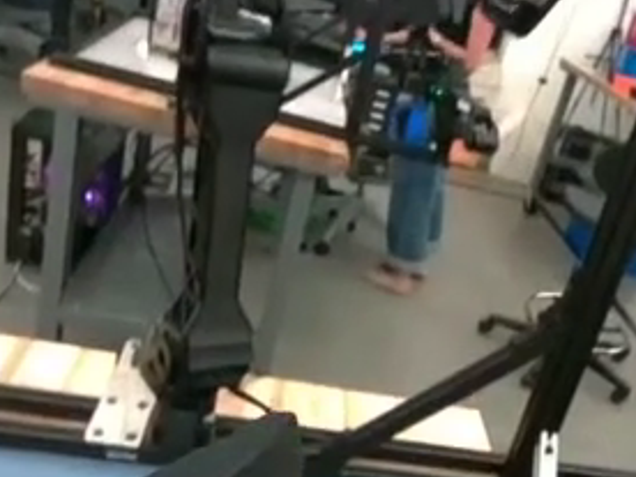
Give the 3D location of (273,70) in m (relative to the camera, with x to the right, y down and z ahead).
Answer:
(-0.033, -0.137, 0.653)

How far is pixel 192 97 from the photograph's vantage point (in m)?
0.67

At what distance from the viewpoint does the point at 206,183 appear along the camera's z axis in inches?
26.99

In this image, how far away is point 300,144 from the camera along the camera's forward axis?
2.06 m

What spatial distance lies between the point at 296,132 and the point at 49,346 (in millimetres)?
1315

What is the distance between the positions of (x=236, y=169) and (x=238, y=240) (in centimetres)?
6.8

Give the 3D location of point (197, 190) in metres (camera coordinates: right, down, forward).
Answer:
(-0.102, -0.041, 0.707)

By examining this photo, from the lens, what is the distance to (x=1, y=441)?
2.456 feet

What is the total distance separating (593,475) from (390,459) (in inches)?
10.00

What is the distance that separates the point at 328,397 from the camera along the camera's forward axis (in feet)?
2.99

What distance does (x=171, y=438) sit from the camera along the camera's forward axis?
76.2 centimetres

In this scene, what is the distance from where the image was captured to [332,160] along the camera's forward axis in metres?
2.08

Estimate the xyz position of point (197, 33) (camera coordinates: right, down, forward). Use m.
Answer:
(-0.091, -0.162, 0.648)

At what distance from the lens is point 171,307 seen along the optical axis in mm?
752

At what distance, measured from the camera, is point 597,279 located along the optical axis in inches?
26.68
